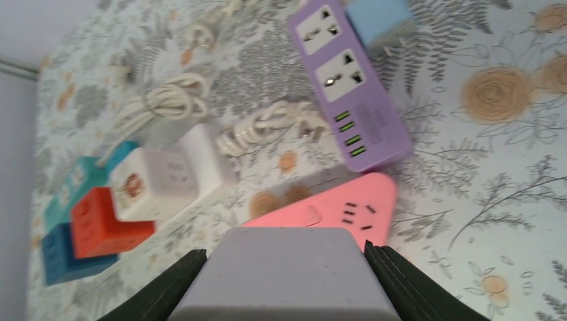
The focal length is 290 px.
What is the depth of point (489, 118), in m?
0.200
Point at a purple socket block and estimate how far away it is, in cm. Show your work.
Position in the image: (380, 147)
Opposite edges: (318, 97), (375, 72)
Apparent span = √((375 − 318)² + (97 − 72)²) = 62 px
Real span ≈ 4.9 cm
Distance from the camera = focal length × real span / apparent span = 290 × 4.9 / 62 = 22.9 cm
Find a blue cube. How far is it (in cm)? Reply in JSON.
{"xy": [65, 269], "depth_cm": 31.6}
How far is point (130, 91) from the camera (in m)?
0.451
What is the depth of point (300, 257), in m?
0.087
